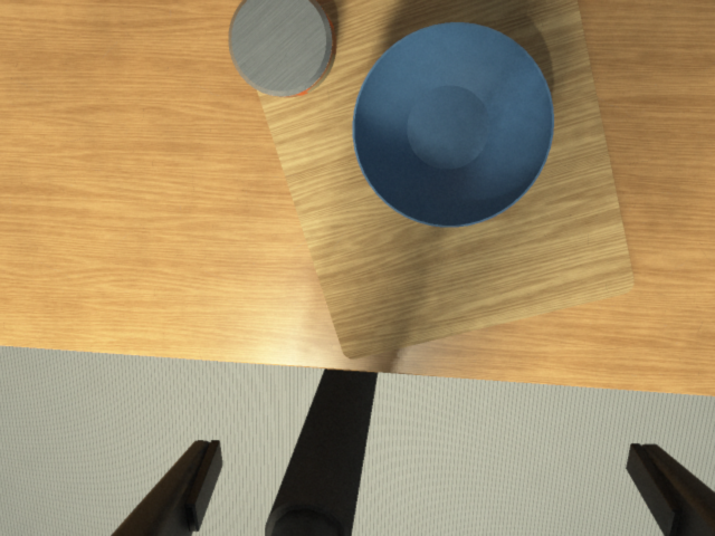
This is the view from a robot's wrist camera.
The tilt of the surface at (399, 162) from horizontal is 43°.
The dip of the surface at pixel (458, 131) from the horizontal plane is 0°.
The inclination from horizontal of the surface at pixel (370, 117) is 55°.
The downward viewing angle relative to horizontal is 74°.
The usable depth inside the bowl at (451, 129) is 5 cm.
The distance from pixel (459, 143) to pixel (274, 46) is 17 cm.
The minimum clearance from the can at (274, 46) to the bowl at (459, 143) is 4 cm.
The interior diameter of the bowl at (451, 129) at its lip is 15 cm.
